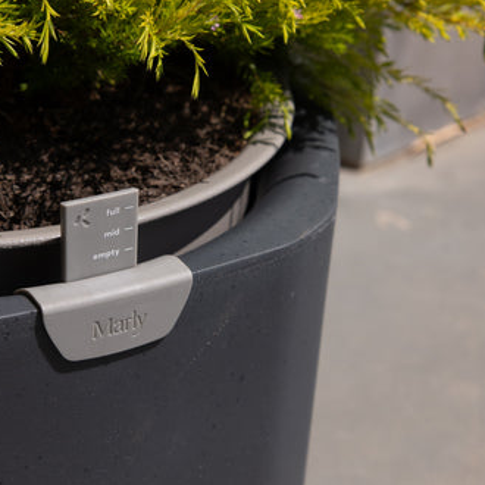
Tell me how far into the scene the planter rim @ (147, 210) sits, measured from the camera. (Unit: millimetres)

786

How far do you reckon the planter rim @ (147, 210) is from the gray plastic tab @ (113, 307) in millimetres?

65

